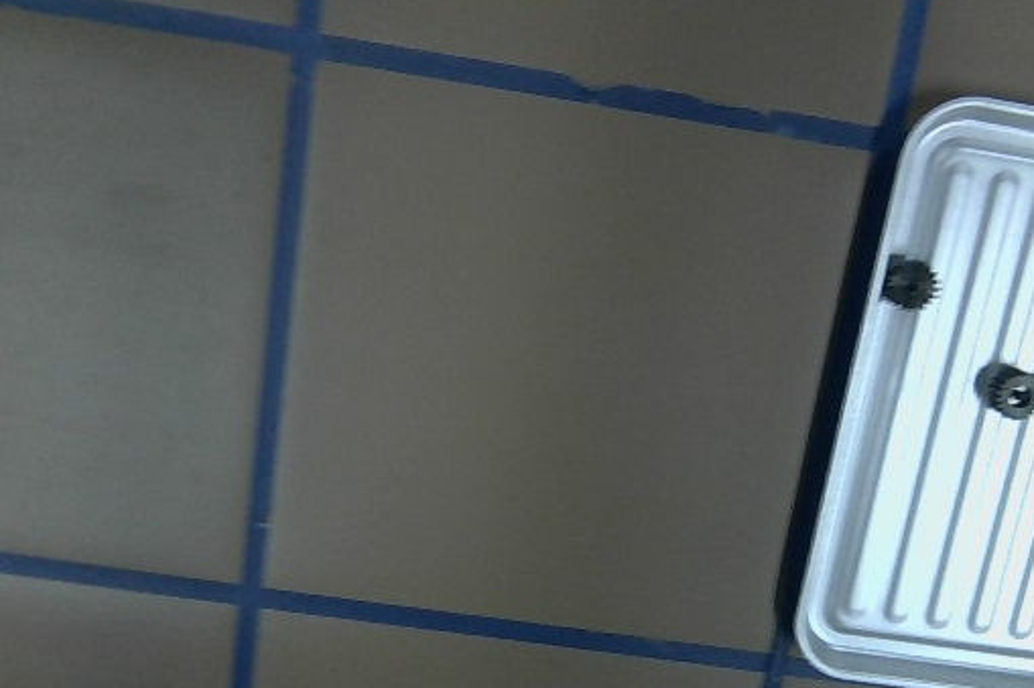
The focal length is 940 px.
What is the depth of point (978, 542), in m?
0.43
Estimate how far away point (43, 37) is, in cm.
37.4
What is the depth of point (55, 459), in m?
0.41
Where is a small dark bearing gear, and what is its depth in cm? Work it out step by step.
Location: (909, 279)
Edge pixels: (886, 278), (938, 290)
Size in pixels = √((938 - 886)² + (290 - 278)²) = 53 px
Actual size ≈ 2.2 cm
Distance = focal length × actual size / size in pixels = 940 × 2.2 / 53 = 39.0 cm
